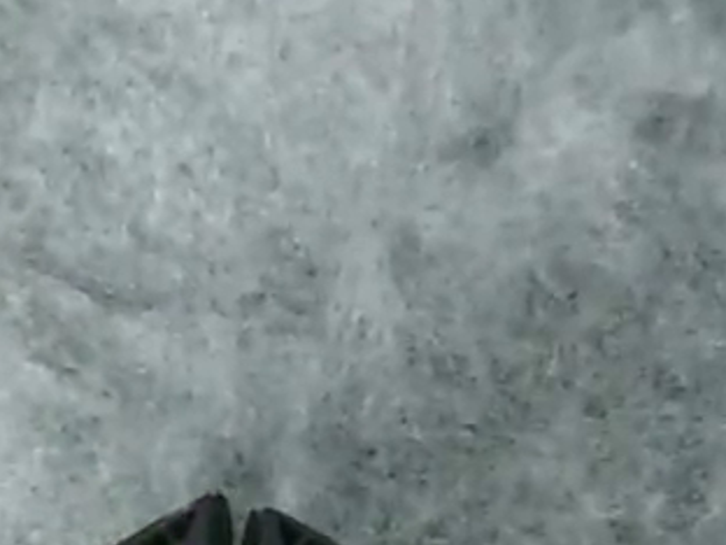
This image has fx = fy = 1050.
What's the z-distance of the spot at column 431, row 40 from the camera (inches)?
5.7in.
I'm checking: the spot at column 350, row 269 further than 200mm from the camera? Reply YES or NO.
NO.
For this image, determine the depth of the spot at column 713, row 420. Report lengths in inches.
5.8in.
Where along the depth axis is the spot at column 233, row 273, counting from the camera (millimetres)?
139mm.
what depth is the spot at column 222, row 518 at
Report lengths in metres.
0.127m.
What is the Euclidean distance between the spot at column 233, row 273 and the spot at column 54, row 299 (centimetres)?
2.3cm.
